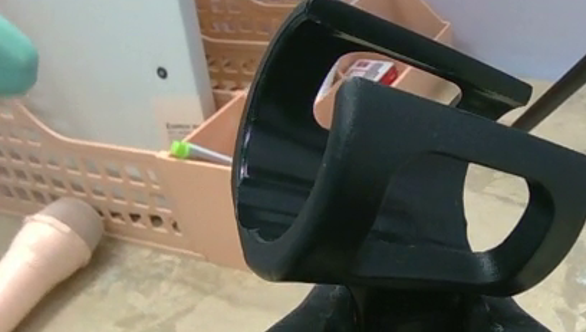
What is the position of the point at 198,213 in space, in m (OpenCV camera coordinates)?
(-0.058, 0.031, 0.423)

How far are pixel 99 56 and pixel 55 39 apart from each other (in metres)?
0.036

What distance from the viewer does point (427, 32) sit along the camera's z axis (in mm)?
622

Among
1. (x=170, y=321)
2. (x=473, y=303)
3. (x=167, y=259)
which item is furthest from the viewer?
(x=167, y=259)

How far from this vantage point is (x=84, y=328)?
0.432 meters

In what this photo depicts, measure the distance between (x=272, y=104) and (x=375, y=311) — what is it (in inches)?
1.55

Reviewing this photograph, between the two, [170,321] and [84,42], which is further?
[84,42]

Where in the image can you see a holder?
(402, 190)

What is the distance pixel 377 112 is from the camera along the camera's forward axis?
0.073 metres

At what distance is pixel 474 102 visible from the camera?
11.3 centimetres

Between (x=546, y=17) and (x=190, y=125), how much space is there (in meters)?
0.335

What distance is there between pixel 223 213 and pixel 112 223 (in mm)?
127

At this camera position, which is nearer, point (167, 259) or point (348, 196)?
point (348, 196)

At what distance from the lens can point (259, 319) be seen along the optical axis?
0.395 metres

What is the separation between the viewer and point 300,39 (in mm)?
103

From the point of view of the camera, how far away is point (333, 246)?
8.0cm

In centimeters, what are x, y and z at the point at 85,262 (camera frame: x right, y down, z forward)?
(-14.3, 6.9, 47.3)

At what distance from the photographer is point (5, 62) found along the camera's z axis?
0.446ft
